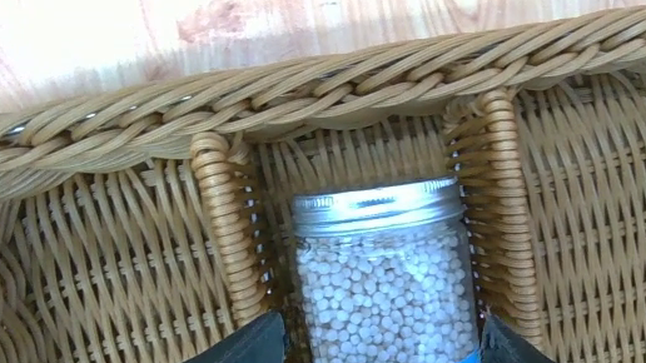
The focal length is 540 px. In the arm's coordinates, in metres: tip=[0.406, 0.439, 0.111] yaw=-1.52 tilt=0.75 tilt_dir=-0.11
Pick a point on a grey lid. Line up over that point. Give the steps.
Grey lid: at (413, 203)
Where the gripper would land: (372, 313)
Offset right in the picture ≈ 0.012 m
Offset up in the picture ≈ 0.033 m
Picture right, in the arm's axes = (cos(yaw), sin(yaw)) = (cos(-1.52), sin(-1.52)) = (0.051, -0.999)
Picture up, in the arm's axes = (-sin(yaw), cos(yaw)) = (0.999, 0.051)
Move = offset right × picture right + offset up × picture up = 0.012 × (0.051, -0.999) + 0.033 × (0.999, 0.051) = (0.034, -0.010) m
Target = tip + move = (0.406, 0.439) + (0.034, -0.010) = (0.440, 0.429) m
Distance to move = √(0.034² + (-0.010)²) = 0.035 m
Lined up already (within 0.02 m)? 0.035 ≥ 0.02, so no
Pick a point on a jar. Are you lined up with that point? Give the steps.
Jar: at (383, 249)
Where the gripper would land: (372, 313)
Offset right in the picture ≈ 0.003 m
Offset up in the picture ≈ 0.020 m
Picture right, in the arm's axes = (cos(yaw), sin(yaw)) = (cos(-1.52), sin(-1.52)) = (0.051, -0.999)
Picture up, in the arm's axes = (-sin(yaw), cos(yaw)) = (0.999, 0.051)
Move = offset right × picture right + offset up × picture up = 0.003 × (0.051, -0.999) + 0.020 × (0.999, 0.051) = (0.020, -0.002) m
Target = tip + move = (0.406, 0.439) + (0.020, -0.002) = (0.426, 0.437) m
Distance to move = √(0.020² + (-0.002)²) = 0.02010 m
Lined up (within 0.02 m)? 0.02010 ≥ 0.02, so no
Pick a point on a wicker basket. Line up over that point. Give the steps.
Wicker basket: at (82, 220)
Where the gripper would land: (372, 313)
Offset right in the picture ≈ -0.105 m
Offset up in the picture ≈ 0.025 m
Picture right, in the arm's axes = (cos(yaw), sin(yaw)) = (cos(-1.52), sin(-1.52)) = (0.051, -0.999)
Picture up, in the arm's axes = (-sin(yaw), cos(yaw)) = (0.999, 0.051)
Move = offset right × picture right + offset up × picture up = -0.105 × (0.051, -0.999) + 0.025 × (0.999, 0.051) = (0.020, 0.106) m
Target = tip + move = (0.406, 0.439) + (0.020, 0.106) = (0.426, 0.545) m
Distance to move = √(0.020² + 0.106²) = 0.108 m
Lined up already (within 0.02 m)? 0.108 ≥ 0.02, so no
